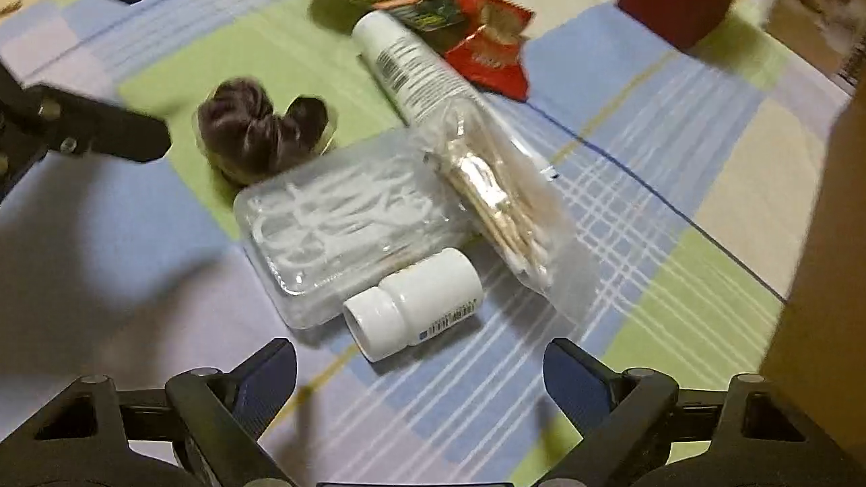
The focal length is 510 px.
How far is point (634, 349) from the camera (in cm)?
19.4
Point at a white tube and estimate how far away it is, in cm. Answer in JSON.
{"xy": [412, 67], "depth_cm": 24.5}
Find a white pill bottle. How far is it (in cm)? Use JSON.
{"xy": [413, 304], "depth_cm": 17.3}
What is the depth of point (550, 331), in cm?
19.6
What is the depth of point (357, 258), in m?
0.182
